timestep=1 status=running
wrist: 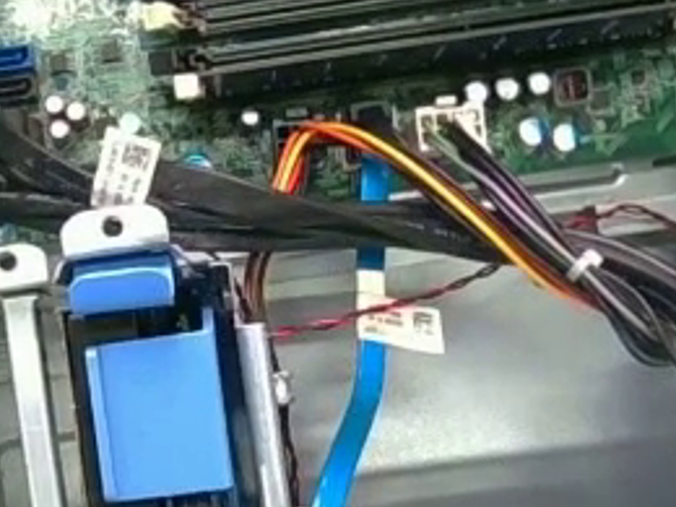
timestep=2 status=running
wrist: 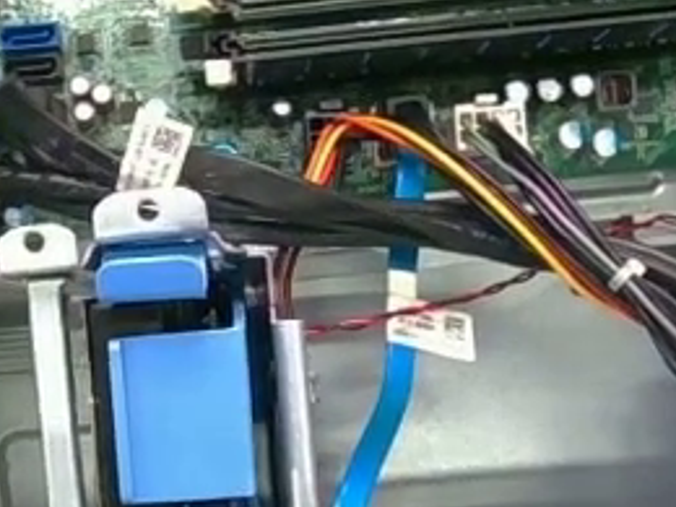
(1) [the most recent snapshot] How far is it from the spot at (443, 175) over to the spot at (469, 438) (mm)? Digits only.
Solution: 98
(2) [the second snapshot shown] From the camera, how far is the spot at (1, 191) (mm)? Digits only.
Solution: 244
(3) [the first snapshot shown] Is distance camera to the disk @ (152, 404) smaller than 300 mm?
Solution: Yes.
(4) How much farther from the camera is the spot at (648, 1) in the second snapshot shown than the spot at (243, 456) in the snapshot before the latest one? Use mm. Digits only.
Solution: 127
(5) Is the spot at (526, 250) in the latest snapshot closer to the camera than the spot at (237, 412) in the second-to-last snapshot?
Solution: No.
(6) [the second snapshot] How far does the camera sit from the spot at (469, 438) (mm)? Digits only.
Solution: 322
